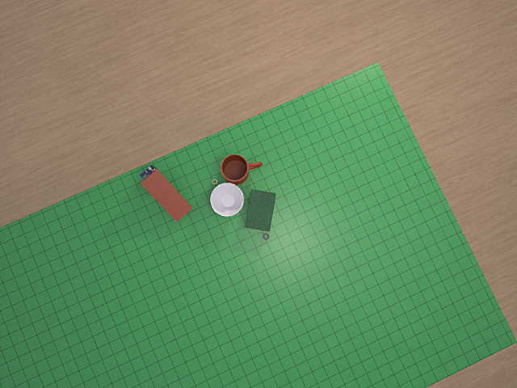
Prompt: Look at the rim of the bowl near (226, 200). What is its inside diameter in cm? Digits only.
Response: 8.1

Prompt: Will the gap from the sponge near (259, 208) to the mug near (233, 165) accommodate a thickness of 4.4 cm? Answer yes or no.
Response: no

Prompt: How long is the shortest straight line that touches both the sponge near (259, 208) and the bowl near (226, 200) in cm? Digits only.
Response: 1.8

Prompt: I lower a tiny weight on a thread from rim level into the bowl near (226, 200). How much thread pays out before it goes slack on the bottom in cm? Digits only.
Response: 4.1

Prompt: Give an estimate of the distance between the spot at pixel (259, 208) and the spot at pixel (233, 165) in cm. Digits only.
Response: 13.8

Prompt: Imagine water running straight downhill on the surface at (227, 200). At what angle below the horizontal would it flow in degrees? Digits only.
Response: 1

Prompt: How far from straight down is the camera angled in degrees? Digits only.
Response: 5

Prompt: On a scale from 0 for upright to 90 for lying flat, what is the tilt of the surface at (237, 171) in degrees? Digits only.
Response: 90

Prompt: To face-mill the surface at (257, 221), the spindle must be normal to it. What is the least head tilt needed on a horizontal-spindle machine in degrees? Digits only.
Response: 90

